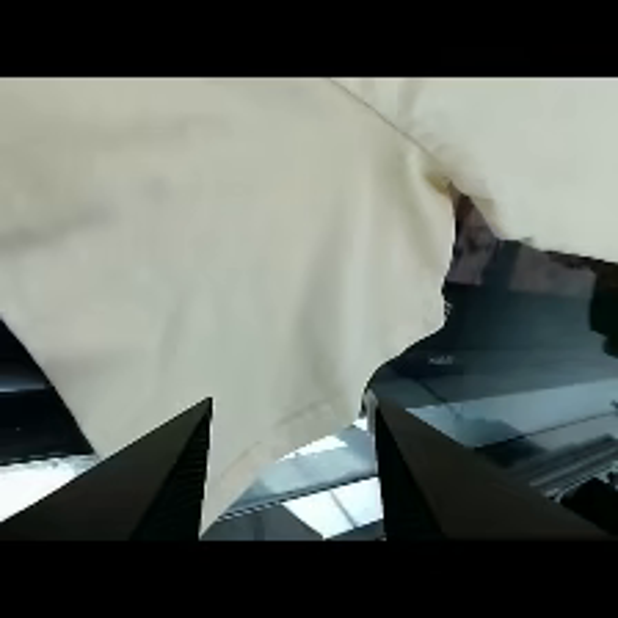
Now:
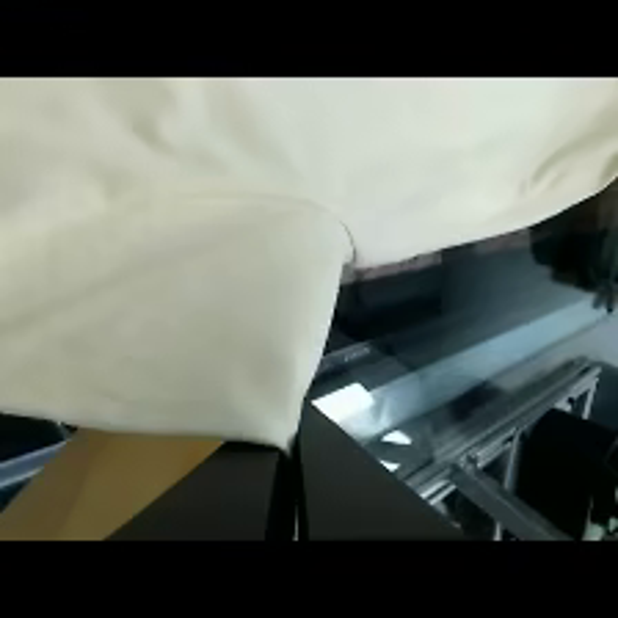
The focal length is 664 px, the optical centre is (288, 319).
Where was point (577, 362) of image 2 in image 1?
[614, 441]
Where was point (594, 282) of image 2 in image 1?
out of view
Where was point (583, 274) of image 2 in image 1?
out of view
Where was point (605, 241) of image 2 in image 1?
out of view
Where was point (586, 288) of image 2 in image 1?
out of view
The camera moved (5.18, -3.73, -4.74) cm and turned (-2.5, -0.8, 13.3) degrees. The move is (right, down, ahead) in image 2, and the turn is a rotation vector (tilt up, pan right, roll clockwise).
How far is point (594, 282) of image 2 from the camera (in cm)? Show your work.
In image 1: out of view, so can't triangulate
Depth by eye ≈ 75.8 cm
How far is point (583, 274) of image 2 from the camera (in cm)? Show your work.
In image 1: out of view, so can't triangulate
Depth by eye ≈ 74.3 cm
